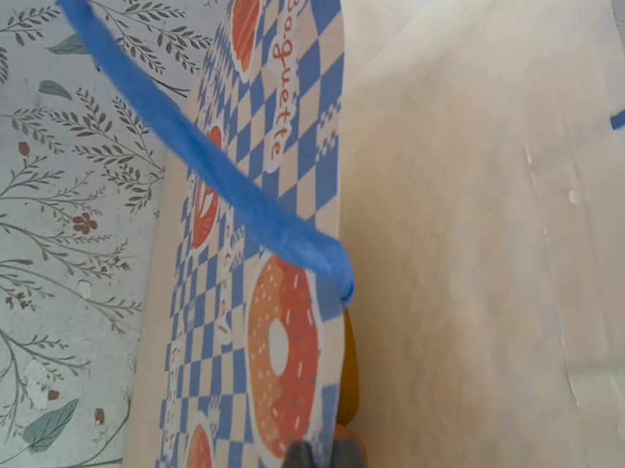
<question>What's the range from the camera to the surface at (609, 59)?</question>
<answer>175 mm.</answer>
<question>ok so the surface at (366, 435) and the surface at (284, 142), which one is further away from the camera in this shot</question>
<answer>The surface at (366, 435).</answer>
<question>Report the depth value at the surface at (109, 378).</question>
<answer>330 mm.</answer>
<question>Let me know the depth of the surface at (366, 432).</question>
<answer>303 mm.</answer>
